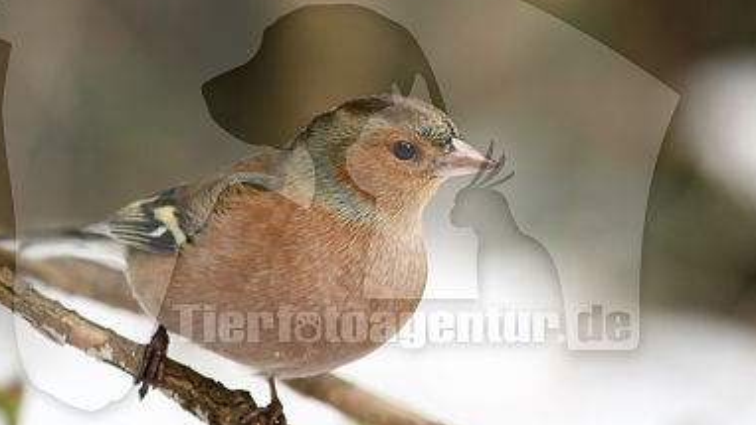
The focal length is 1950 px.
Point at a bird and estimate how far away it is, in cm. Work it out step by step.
Pixel: (287, 246)
Endpoints: (145, 309), (485, 155)
Apparent span = √((485 - 145)² + (309 - 155)²) = 373 px
Physical span ≈ 7.0 cm
Distance = focal length · physical span / apparent span = 1950 · 7.0 / 373 = 36.6 cm
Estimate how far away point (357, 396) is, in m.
0.443
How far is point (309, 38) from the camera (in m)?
0.419
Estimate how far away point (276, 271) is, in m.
0.362
